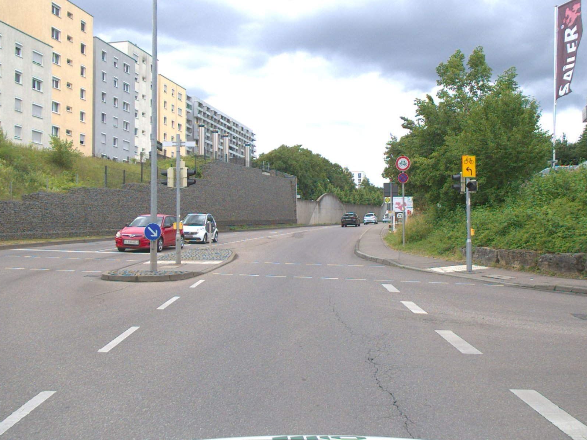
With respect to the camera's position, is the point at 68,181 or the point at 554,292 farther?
the point at 68,181

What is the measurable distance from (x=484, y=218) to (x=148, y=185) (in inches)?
1066

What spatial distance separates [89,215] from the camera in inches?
1345

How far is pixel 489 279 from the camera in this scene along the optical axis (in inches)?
626

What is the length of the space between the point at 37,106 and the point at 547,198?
55987 millimetres

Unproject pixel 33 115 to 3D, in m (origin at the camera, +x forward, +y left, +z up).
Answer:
(61.01, 26.91, 10.34)

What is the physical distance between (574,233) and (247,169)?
4721 centimetres

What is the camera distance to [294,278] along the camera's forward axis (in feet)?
48.2

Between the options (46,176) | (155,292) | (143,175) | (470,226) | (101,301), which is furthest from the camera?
(143,175)

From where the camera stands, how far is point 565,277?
15666 millimetres

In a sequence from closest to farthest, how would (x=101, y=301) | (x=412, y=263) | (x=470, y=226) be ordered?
(x=101, y=301) → (x=412, y=263) → (x=470, y=226)

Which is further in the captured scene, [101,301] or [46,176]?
[46,176]

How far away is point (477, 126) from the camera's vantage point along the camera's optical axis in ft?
74.4

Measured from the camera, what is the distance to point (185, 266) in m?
16.5

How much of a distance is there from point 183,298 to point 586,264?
37.9 feet

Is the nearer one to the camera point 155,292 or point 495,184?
point 155,292

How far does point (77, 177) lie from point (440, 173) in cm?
2255

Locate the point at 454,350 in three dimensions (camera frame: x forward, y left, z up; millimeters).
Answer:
(7073, -1909, -1482)

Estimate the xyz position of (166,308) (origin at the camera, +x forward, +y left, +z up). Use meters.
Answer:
(9.51, 2.04, -1.36)

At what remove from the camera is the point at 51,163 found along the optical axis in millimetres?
37490

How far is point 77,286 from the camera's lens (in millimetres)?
12086

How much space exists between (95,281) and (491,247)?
40.3ft

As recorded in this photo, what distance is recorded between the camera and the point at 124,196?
38203 millimetres
